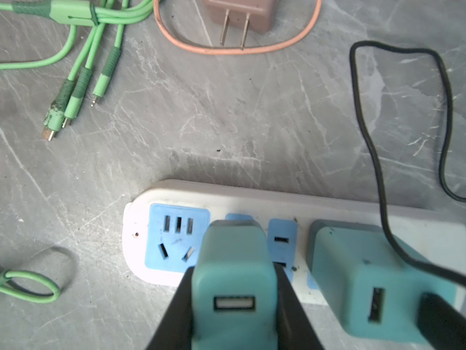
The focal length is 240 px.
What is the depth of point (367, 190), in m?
0.16
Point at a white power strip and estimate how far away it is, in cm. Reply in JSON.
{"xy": [439, 238], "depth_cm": 13.0}
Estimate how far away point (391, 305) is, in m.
0.08
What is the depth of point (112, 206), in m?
0.16
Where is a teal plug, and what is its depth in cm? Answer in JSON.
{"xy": [235, 276], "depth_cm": 7.1}
